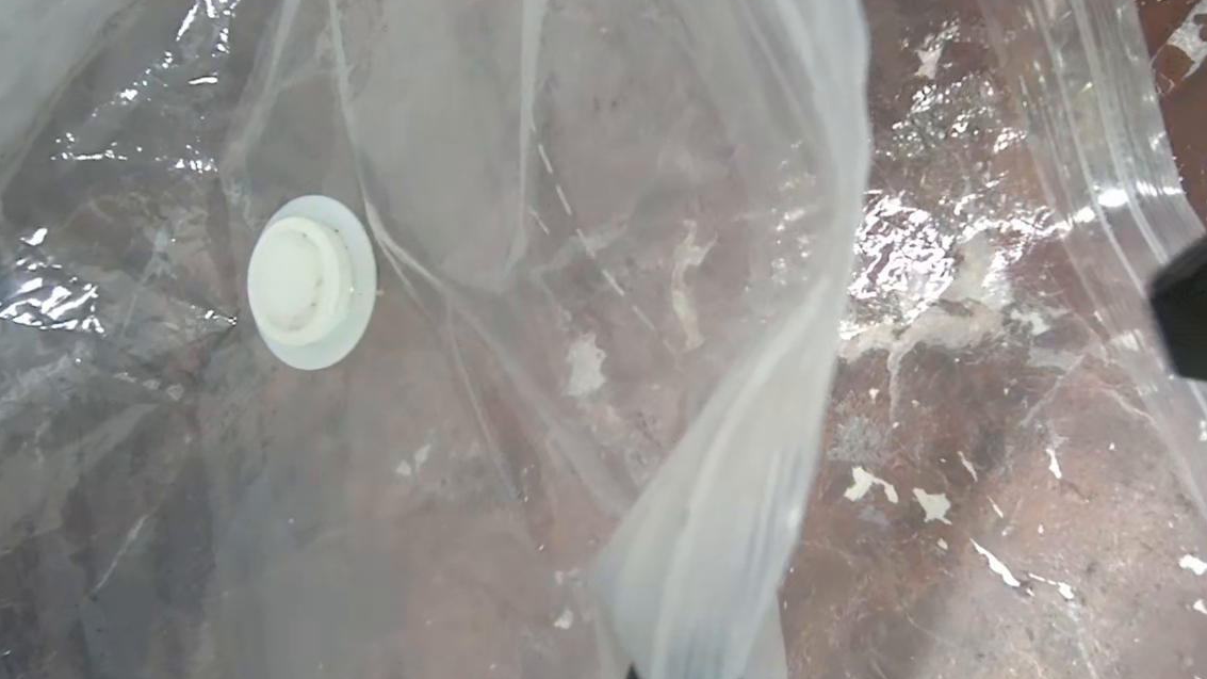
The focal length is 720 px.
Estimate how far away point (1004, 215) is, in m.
0.240
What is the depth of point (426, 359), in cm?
24.7
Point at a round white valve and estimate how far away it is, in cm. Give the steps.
Location: (309, 260)
Edges: (311, 195), (311, 369)
Span in the image = 369 - 195 = 174 px
Real span: about 5.7 cm
Depth = focal length * real span / span in the image = 720 * 5.7 / 174 = 23.6 cm
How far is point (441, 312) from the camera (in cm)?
24.9
